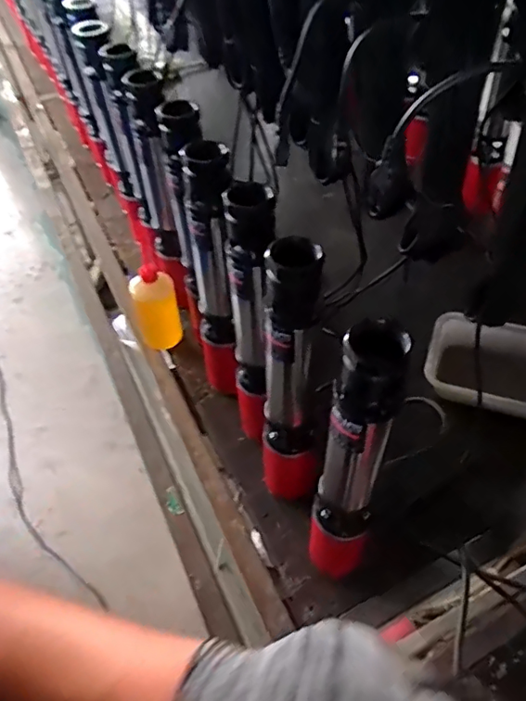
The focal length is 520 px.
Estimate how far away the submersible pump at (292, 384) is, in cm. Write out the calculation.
Opposite edges: (295, 235), (290, 501)
Actual span ≈ 32.9 cm
Apparent span = √((295 − 290)² + (501 − 235)²) = 266 px
Depth = focal length × actual span ÷ apparent span = 520 × 32.9 ÷ 266 = 64.3 cm
